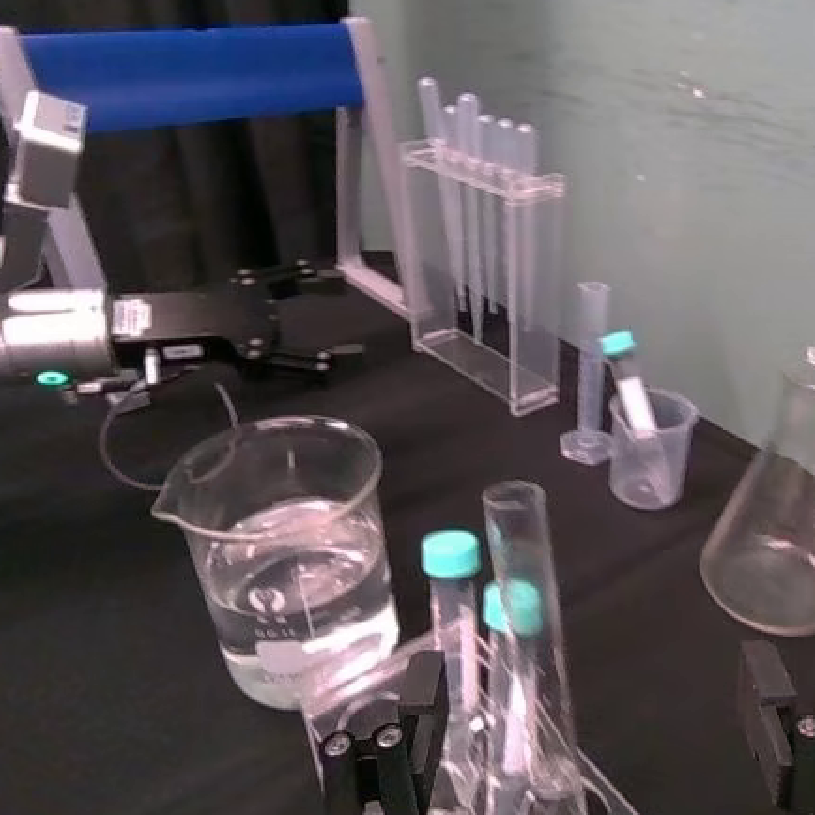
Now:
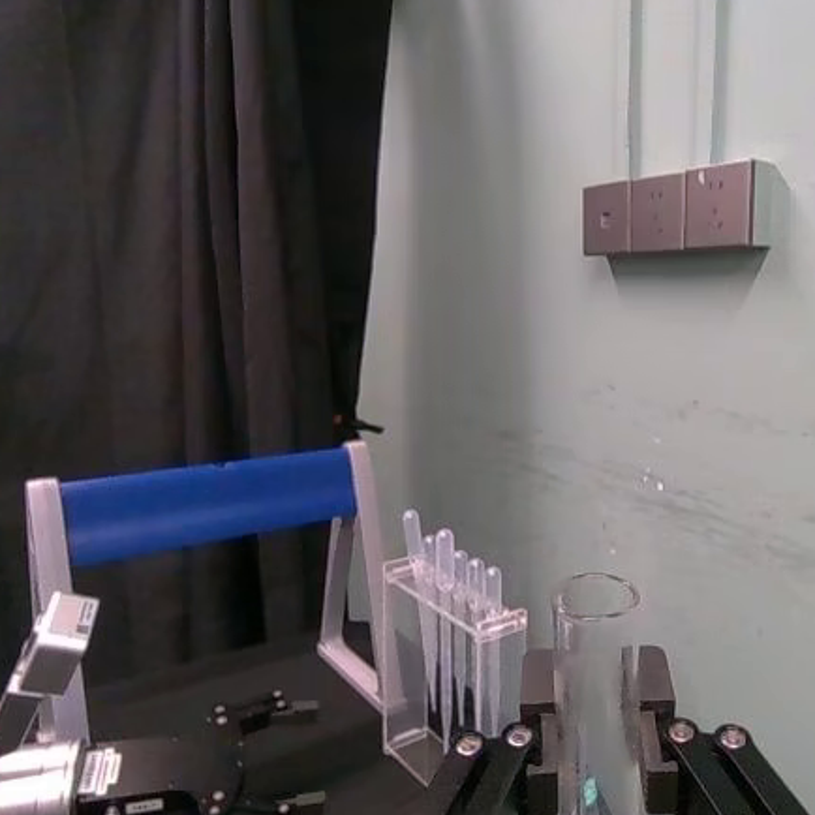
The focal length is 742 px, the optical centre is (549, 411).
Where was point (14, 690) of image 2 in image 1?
[12, 199]
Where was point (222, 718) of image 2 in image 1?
[248, 279]
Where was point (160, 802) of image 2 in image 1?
[198, 349]
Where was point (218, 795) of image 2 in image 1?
[256, 341]
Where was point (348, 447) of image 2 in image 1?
[347, 23]
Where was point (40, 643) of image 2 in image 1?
[26, 138]
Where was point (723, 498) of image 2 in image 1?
[772, 97]
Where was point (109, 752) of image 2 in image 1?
[136, 302]
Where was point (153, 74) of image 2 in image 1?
out of view
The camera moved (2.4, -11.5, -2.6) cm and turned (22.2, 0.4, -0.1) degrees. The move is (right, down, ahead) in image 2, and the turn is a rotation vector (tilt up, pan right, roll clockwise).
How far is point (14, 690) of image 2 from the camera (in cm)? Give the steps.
Match in image 1: (12, 199)
Lens distortion: too large to triangulate
Estimated depth ≈ 40.4 cm
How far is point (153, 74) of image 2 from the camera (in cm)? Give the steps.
Match in image 1: out of view, so can't triangulate
Estimated depth ≈ 112.4 cm
